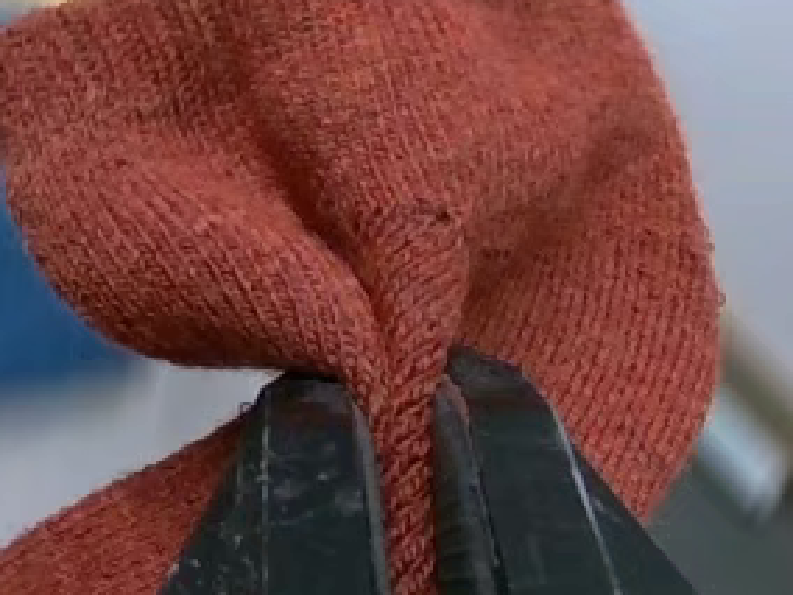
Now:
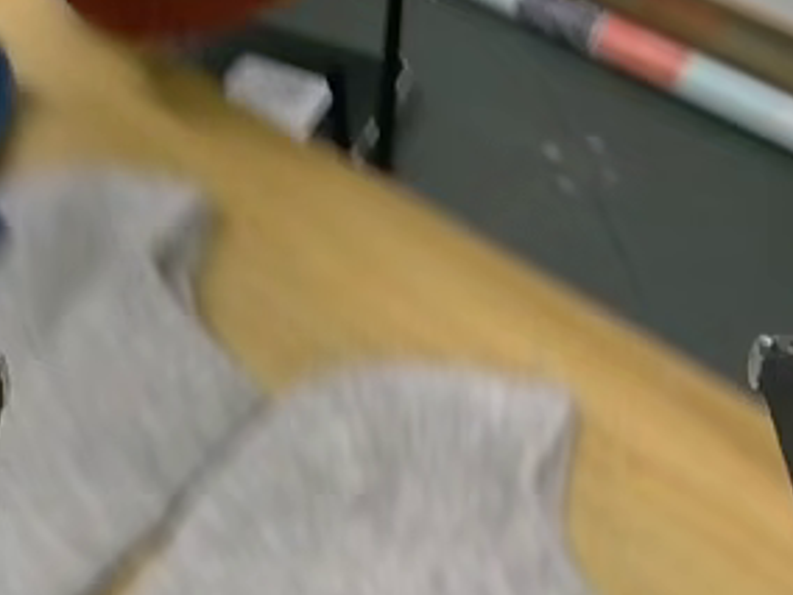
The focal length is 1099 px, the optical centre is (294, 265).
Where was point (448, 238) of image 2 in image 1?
hidden
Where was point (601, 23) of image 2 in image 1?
hidden
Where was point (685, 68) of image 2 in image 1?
hidden
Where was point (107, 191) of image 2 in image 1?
hidden
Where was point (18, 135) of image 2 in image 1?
hidden
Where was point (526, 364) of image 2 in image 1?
out of view
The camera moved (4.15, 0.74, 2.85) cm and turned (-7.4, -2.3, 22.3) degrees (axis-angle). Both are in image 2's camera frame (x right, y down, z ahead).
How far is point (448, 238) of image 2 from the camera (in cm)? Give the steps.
In image 1: hidden, so can't triangulate
Depth by eye ~ 25.2 cm
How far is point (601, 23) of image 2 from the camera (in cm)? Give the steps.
In image 1: hidden, so can't triangulate
Depth by eye ~ 119.8 cm
